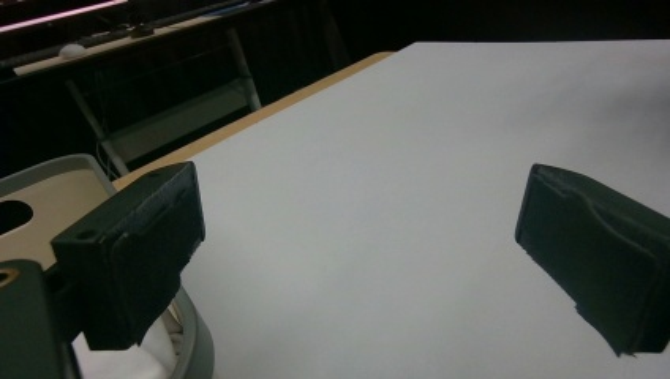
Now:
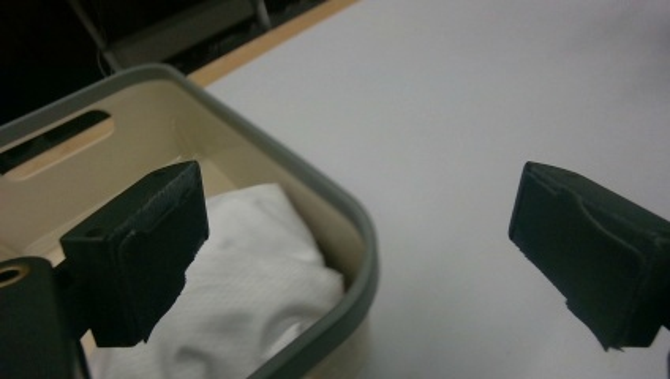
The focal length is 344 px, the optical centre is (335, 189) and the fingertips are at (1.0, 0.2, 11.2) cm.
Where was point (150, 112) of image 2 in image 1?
[74, 202]
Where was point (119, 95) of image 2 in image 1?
[39, 185]
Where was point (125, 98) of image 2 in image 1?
[46, 189]
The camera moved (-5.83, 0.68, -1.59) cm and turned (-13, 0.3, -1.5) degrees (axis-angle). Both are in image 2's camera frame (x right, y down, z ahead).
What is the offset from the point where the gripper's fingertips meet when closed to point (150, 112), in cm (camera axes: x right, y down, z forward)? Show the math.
In image 1: (74, 202)
Lens distortion: small
Corrected for the turn = (74, 202) rotated by (13, -0.3, 1.5) degrees = (67, 116)
Shift in x = 67 − 150 = -83 px
Pixels from centre = 67 − 335 = -268 px
Depth = (focal length × move right − pixels from centre × move ahead) ÷ shift = (344 × (-5.83) − (-268) × (-1.59)) ÷ (-83) = (-2005.52 − 426.12) ÷ (-83) = -2431.64 ÷ (-83) = 29.3 cm
Right of the camera = (x − centre x) × depth ÷ focal length = (150 − 335) × 29.3 ÷ 344 = -15.8 cm
Down from the camera = (y − centre y) × depth ÷ focal length = (112 − 189) × 29.3 ÷ 344 = -6.6 cm
From the fingertips = (right, down, depth) − fingertips = (-15.8, -6.6, 29.3) − (1.0, 0.2, 11.2) = (-16.8, -6.8, 18.1) cm
Between the fingers? no
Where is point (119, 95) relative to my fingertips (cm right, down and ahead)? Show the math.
In image 1: (39, 185)
Lens distortion: small
Corrected for the turn = (39, 185) rotated by (13, -0.3, 1.5) degrees = (28, 97)
Shift in x = 28 − 119 = -91 px
Pixels from centre = 28 − 335 = -307 px
Depth = (focal length × move right − pixels from centre × move ahead) ÷ shift = (344 × (-5.83) − (-307) × (-1.59)) ÷ (-91) = (-2005.52 − 488.13) ÷ (-91) = -2493.65 ÷ (-91) = 27.4 cm
Right of the camera ≈ -17.3 cm
Down from the camera ≈ -7.6 cm
From the fingertips = (right, down, depth) − fingertips = (-17.3, -7.6, 27.4) − (1.0, 0.2, 11.2) = (-18.3, -7.8, 16.2) cm
Between the fingers? no
